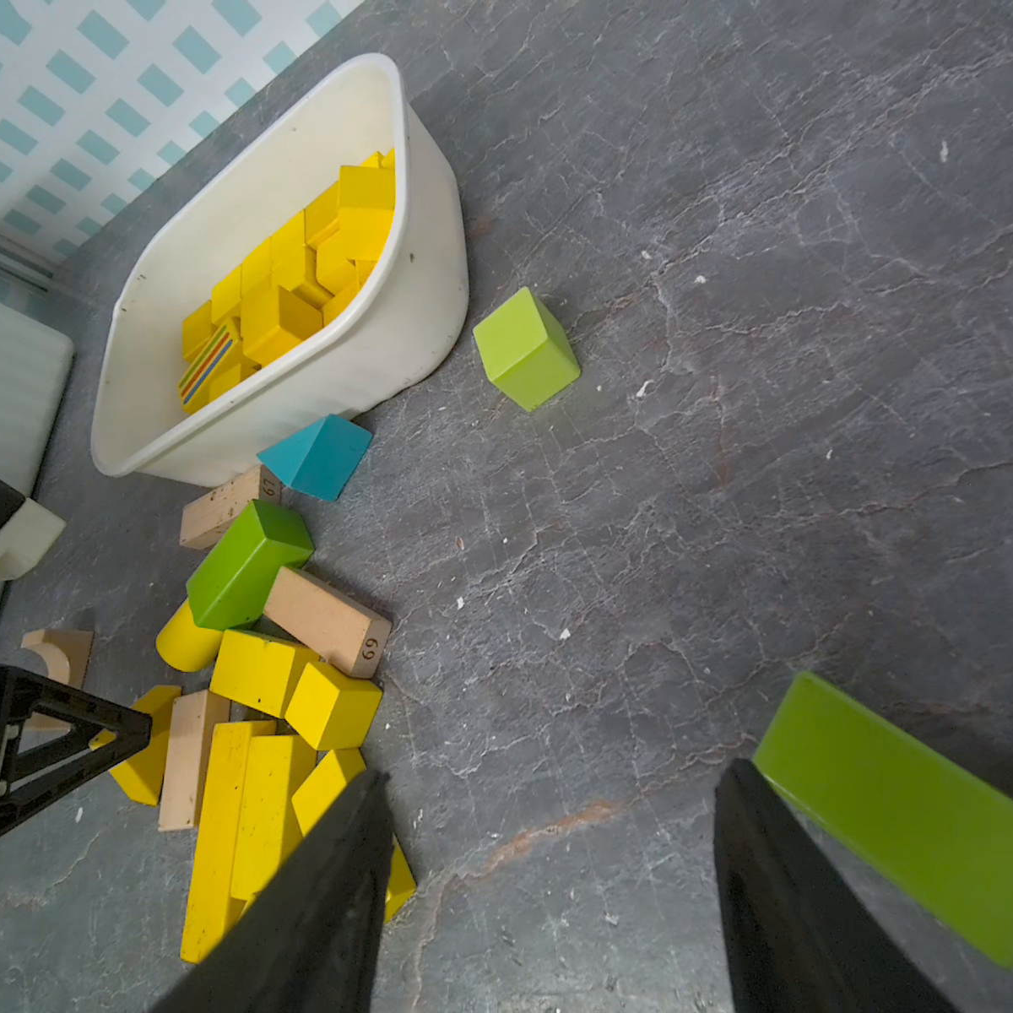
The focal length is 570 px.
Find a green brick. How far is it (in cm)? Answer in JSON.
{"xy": [950, 838], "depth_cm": 12.4}
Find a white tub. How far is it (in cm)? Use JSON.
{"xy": [392, 335], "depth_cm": 25.7}
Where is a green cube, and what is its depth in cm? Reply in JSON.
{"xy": [528, 356], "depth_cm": 22.5}
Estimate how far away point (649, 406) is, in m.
0.225
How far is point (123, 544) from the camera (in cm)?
41.4
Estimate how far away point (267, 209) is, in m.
0.365
